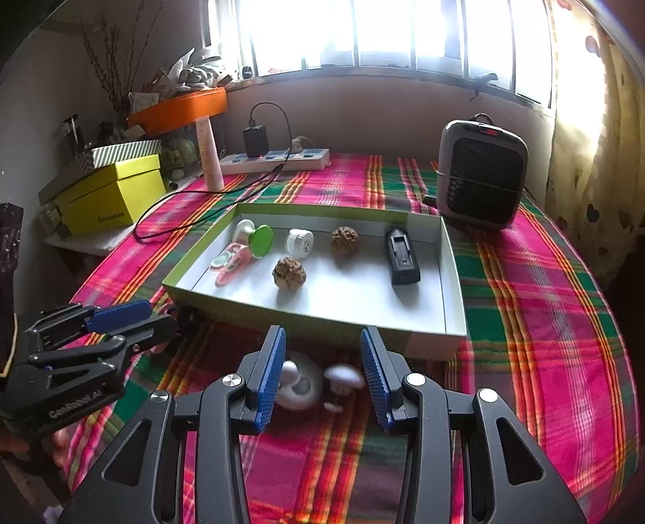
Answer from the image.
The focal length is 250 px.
hey which is further back, the power strip or the small heater
Answer: the power strip
Find the true width of the black charger.
Answer: 1.0 inches
What's the 3D distance the shallow green-walled box tray seen at x=323, y=323 to the white jar seen at x=299, y=242?
Answer: 4.0 inches
Which is nearer to the camera, would you say: the shallow green-walled box tray or the black charger?
Answer: the shallow green-walled box tray
